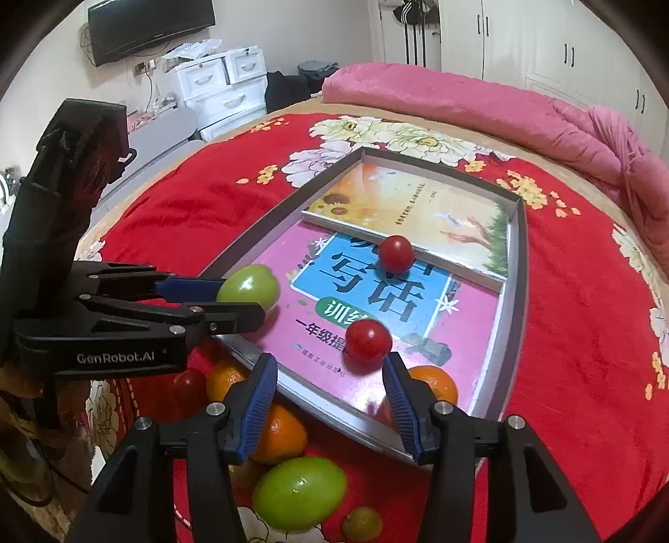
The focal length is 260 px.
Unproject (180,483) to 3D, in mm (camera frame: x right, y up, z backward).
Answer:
(-108, -136, -121)

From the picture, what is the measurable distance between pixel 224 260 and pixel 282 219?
7.4 centimetres

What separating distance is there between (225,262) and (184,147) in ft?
3.884

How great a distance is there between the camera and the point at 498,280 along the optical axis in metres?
0.180

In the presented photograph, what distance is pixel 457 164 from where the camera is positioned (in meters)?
0.316

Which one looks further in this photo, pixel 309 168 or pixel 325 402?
pixel 309 168

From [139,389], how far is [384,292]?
22.3 cm

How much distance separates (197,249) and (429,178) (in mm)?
291

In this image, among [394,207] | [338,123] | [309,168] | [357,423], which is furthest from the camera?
[338,123]

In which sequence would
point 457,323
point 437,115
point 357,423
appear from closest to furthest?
point 357,423 → point 457,323 → point 437,115

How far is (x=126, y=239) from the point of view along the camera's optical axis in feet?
0.880

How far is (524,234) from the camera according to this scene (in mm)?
192

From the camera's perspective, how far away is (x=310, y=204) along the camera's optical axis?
0.264 metres

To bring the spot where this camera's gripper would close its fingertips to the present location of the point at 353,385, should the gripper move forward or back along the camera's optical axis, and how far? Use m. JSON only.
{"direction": "forward", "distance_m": 0.025}

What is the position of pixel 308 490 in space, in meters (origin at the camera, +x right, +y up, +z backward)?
(-0.012, -0.101, -0.102)

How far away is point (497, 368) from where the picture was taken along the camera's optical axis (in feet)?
0.460

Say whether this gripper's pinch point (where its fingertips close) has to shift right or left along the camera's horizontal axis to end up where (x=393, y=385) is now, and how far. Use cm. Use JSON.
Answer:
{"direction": "right", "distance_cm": 2.4}

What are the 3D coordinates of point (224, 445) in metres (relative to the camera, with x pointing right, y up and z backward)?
(-0.032, -0.046, -0.063)

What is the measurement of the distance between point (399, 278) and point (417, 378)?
98 mm

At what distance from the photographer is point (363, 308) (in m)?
0.188

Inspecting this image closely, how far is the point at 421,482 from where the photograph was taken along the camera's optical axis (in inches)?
4.49

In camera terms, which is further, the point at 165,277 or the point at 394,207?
the point at 394,207

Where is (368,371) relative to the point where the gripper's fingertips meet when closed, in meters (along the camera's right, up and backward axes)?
(0.022, -0.014, -0.030)

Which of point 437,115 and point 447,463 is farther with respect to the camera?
point 437,115

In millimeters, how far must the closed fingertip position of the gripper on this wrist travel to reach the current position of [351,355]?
30

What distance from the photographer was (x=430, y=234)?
219mm

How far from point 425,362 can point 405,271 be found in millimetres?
73
